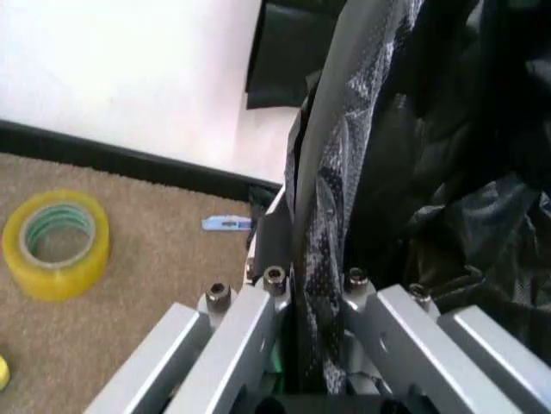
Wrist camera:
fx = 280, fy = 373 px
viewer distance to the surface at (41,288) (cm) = 37.5
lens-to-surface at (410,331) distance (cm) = 6.8
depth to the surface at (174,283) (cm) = 47.1
